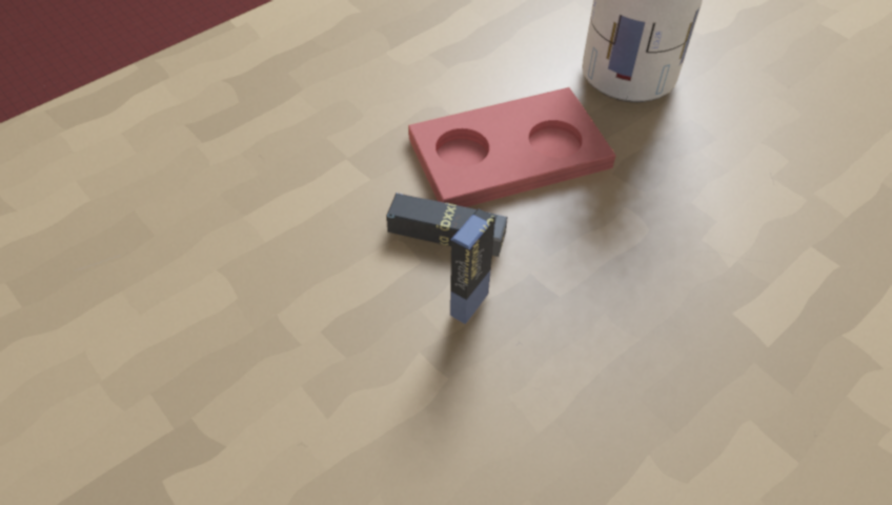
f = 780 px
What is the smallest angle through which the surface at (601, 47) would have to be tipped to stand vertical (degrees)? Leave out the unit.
0
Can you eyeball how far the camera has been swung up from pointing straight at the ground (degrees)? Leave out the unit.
37
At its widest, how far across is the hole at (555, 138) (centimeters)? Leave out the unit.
3
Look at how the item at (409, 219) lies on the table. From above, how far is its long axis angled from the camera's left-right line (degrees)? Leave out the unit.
16
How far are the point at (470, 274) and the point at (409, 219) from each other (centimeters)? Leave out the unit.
6
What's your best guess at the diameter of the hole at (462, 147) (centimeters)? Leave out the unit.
3
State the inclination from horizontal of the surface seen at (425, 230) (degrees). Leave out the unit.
90
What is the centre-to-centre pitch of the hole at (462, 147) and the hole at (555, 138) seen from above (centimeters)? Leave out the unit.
5
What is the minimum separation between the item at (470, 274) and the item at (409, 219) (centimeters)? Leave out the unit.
2
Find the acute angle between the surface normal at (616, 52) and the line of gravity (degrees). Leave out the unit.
90
